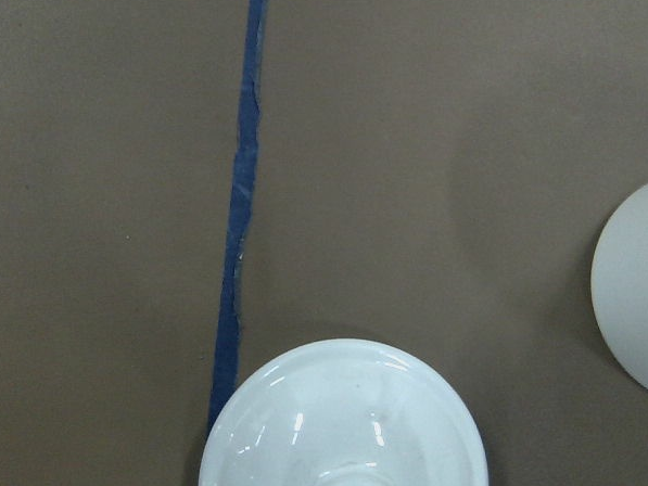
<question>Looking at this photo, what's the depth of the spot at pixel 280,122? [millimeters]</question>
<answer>~215 mm</answer>
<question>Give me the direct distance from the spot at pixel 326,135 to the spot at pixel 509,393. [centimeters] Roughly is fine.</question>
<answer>~13 cm</answer>
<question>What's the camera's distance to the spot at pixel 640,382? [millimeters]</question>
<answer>~202 mm</answer>
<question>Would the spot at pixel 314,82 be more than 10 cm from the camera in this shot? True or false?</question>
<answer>True</answer>
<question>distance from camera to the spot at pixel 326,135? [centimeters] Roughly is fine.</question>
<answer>~22 cm</answer>
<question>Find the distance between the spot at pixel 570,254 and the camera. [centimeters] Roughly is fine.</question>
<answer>~22 cm</answer>
